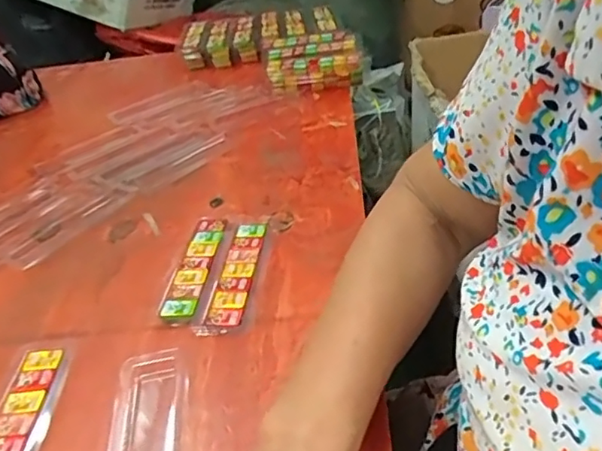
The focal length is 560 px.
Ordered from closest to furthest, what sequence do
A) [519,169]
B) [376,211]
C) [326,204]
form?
[519,169] → [376,211] → [326,204]

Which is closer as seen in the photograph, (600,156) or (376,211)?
(600,156)

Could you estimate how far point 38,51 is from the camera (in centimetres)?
109.4

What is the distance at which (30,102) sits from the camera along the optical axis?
795 mm

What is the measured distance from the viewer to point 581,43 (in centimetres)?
20.4

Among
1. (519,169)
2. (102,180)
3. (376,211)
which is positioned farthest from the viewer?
(102,180)

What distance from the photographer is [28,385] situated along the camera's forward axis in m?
0.386

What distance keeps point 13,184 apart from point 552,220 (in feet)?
1.897

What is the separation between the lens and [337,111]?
667mm

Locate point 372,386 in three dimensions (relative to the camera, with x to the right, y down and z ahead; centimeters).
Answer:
(3.9, 8.6, 29.7)

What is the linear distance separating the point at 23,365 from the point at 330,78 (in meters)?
0.485

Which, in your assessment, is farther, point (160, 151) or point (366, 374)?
point (160, 151)

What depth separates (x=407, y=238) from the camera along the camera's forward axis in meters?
0.353

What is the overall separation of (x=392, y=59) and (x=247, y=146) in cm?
81.1

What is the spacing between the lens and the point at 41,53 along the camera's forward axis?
3.603 ft

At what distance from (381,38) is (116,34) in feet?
2.102

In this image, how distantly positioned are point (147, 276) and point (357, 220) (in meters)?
0.187

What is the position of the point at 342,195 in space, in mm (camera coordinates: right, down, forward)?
(40, -28, 531)

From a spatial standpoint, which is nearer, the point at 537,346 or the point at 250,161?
the point at 537,346

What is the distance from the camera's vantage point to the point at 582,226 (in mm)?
214

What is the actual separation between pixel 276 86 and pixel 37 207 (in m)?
0.315

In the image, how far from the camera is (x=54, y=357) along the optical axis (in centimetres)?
40.1

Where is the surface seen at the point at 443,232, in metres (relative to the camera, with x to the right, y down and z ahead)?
(0.095, 0.005, 0.367)
